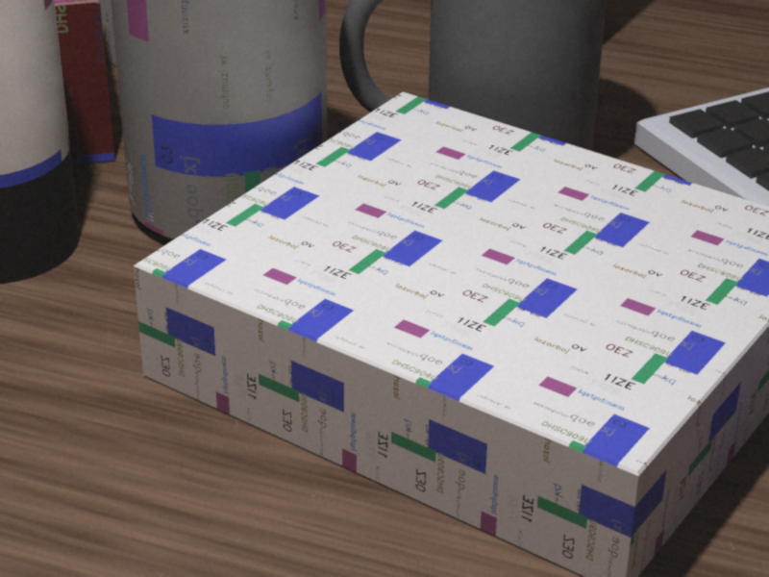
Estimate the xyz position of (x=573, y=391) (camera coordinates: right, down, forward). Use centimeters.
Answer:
(5.5, 3.0, 46.1)

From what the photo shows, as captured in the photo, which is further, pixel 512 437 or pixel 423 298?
pixel 423 298

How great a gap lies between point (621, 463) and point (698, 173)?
240 mm

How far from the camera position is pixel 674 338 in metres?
0.48

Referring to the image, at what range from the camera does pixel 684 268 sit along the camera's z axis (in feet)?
1.70

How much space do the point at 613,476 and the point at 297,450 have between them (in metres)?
0.12

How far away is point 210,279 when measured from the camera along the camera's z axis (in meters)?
0.51

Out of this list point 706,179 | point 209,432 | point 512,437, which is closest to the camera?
point 512,437

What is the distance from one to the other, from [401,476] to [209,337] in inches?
3.07

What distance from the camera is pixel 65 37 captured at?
0.63 m

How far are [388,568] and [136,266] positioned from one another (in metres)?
0.13

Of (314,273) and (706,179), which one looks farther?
(706,179)

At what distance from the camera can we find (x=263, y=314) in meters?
0.49

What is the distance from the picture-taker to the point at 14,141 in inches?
22.07

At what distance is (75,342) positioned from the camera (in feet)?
1.83

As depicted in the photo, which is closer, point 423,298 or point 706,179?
point 423,298

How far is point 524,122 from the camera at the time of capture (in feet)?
2.05

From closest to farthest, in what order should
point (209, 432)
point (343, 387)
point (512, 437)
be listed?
1. point (512, 437)
2. point (343, 387)
3. point (209, 432)

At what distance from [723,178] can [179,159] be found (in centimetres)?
21.6

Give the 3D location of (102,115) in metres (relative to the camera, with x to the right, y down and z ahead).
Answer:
(-0.116, -0.071, 0.654)

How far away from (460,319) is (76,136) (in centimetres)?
23.5

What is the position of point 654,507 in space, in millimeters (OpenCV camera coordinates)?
(77, 62, 452)

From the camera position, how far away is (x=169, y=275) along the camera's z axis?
1.675ft
